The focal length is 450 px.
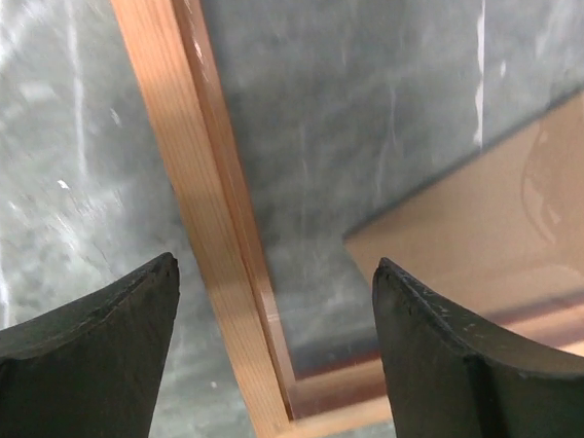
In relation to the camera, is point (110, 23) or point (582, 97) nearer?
point (110, 23)

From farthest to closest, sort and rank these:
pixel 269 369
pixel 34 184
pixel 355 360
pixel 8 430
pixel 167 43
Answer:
pixel 355 360, pixel 269 369, pixel 34 184, pixel 167 43, pixel 8 430

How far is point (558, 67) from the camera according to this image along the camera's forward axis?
0.519 feet

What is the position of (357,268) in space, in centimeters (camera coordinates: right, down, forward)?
(2.7, 2.0, 18.3)

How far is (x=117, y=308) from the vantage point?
0.316 feet

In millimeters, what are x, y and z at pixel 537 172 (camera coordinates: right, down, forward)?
(97, -18, 174)

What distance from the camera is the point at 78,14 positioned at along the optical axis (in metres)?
0.126

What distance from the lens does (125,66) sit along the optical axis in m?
0.134

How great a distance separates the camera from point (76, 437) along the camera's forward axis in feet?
0.258

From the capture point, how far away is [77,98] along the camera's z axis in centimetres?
13.6

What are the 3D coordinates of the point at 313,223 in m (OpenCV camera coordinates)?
(0.008, 0.002, 0.170)

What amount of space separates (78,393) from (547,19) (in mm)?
175

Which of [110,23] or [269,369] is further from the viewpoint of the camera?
[269,369]

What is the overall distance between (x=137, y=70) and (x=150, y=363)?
0.252 ft

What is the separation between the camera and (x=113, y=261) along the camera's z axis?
163 millimetres

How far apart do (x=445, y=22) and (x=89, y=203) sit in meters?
0.134

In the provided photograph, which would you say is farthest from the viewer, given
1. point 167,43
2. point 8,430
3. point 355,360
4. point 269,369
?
point 355,360

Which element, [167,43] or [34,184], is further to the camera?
[34,184]

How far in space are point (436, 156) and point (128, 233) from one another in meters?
0.117

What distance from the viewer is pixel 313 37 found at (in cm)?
14.0

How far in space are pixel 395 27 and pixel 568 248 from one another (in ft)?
0.413

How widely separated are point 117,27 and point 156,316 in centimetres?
8.5

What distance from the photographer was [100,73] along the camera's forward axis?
0.134m
